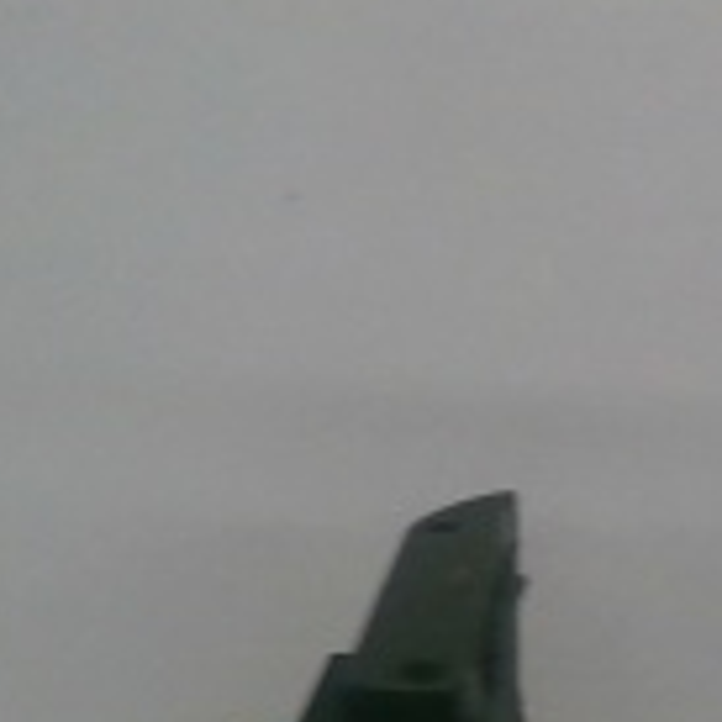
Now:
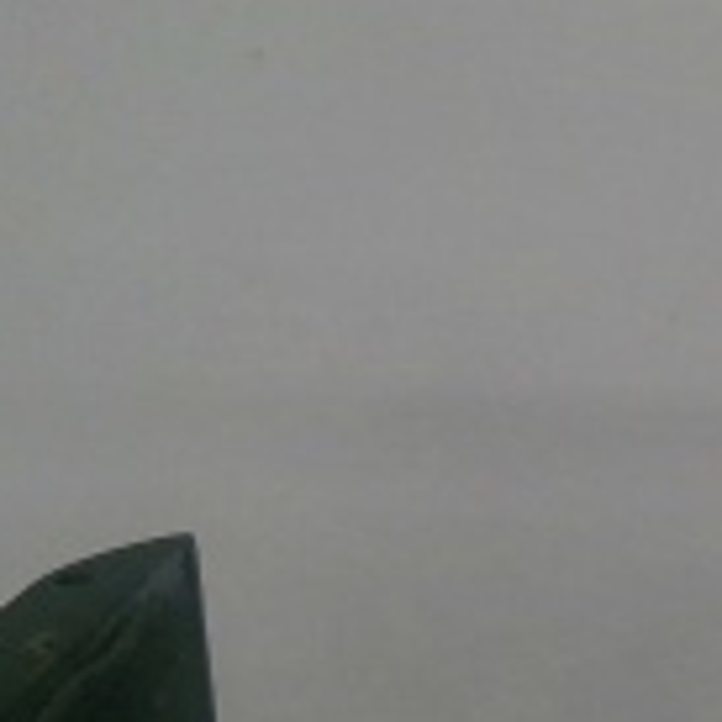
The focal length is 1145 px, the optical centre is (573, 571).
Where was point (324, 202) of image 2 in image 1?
[369, 380]
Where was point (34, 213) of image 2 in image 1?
[38, 388]
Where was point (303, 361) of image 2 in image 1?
[348, 582]
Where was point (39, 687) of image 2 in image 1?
on the gripper
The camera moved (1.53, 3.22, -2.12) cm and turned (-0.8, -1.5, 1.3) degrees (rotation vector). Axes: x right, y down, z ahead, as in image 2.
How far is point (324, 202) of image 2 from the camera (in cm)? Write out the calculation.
Match in image 1: (369, 380)
Lens distortion: small
Corrected for the turn = (369, 380) rotated by (0.8, 1.5, -1.3) degrees = (395, 369)
Parallax in y = 369 - 202 = 167 px
Pixels from centre = 369 - 571 = -202 px
Depth = (focal length × move down - pixels from centre × move ahead) / parallax = (1145 × 3.22 - (-202) × (-2.12)) / 167 = (3686.9 - 428.24) / 167 = 3258.66 / 167 = 19.5 cm
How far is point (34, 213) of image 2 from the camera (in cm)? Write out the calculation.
Match in image 1: (38, 388)
Lens distortion: small
Corrected for the turn = (38, 388) rotated by (0.8, 1.5, -1.3) degrees = (69, 386)
Parallax in y = 386 - 213 = 173 px
Pixels from centre = 386 - 571 = -185 px
Depth = (focal length × move down - pixels from centre × move ahead) / parallax = (1145 × 3.22 - (-185) × (-2.12)) / 173 = (3686.9 - 392.2) / 173 = 3294.7 / 173 = 19.0 cm
